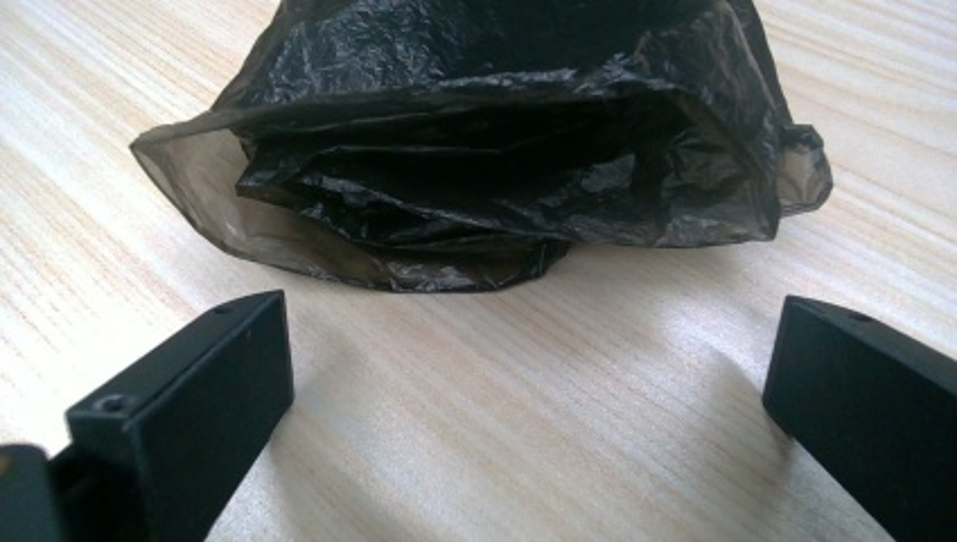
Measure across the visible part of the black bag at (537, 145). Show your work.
Physical size ≈ 12.3 cm
Edge pixels: (134, 145), (820, 145)
Size in pixels = 820 - 134 = 686 px
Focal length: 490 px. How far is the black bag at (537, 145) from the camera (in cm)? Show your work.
Depth = focal length × physical size / size in pixels = 490 × 12.3 / 686 = 8.8 cm
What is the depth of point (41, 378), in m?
0.10
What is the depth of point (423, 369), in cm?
10.1
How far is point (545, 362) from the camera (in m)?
0.10
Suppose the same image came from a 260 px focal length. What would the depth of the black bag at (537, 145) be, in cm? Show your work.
Depth = focal length × physical size / size in pixels = 260 × 12.3 / 686 = 4.7 cm
